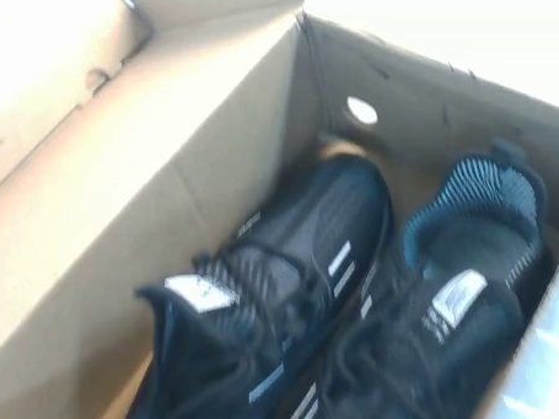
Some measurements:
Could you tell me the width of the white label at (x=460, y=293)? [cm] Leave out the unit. 1.8
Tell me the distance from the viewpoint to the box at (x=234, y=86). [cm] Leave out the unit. 43.8
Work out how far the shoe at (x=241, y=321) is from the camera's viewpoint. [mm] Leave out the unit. 388
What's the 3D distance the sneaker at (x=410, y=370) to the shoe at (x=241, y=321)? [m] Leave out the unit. 0.091
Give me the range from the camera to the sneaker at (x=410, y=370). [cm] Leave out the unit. 36.8
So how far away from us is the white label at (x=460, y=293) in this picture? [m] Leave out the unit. 0.389
